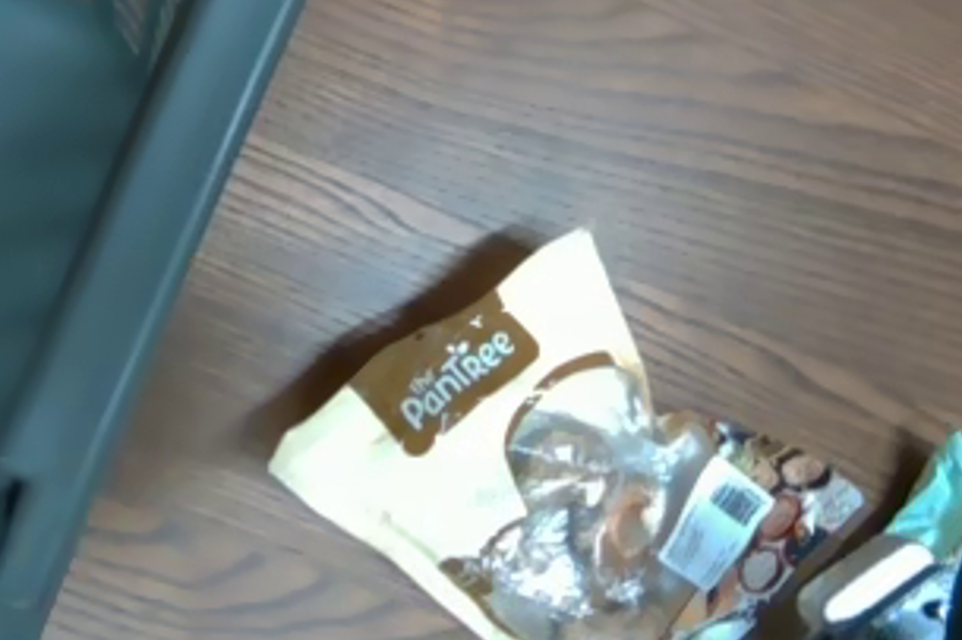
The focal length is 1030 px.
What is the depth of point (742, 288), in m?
0.465
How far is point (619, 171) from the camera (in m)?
0.459
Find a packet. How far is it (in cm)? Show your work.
Pixel: (597, 521)
Opposite edges: (412, 337), (743, 635)
Span in the image = sqrt((743 - 412)^2 + (635 - 337)^2) = 445 px
Real span ≈ 19.5 cm
Distance from the camera = focal length * real span / span in the image = 1030 * 19.5 / 445 = 45.1 cm
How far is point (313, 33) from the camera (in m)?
0.441
